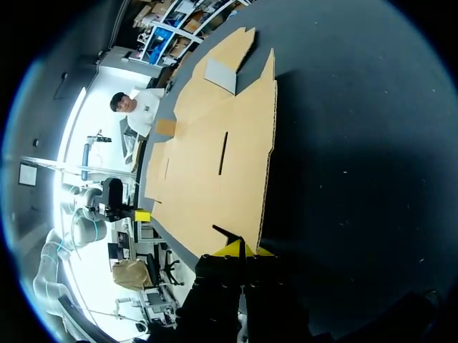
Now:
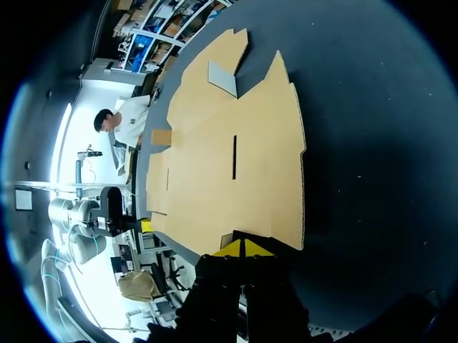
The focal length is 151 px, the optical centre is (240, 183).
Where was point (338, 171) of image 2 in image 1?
[323, 167]
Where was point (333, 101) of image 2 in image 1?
[325, 96]
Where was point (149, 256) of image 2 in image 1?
[146, 247]
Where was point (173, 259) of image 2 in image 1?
[170, 252]
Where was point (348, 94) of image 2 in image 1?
[342, 89]
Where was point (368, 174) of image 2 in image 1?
[357, 173]
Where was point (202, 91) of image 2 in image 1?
[207, 86]
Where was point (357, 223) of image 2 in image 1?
[340, 228]
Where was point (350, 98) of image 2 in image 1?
[344, 93]
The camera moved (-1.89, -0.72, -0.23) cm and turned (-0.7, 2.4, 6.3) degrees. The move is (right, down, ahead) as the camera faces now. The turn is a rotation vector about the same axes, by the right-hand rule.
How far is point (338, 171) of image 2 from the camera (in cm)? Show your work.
Same point in image 1: (323, 167)
Lens distortion: too large to triangulate
Depth by eye ≈ 8.1 cm
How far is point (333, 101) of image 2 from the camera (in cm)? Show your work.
Same point in image 1: (325, 96)
Lens distortion: too large to triangulate
Depth by eye ≈ 8.0 cm
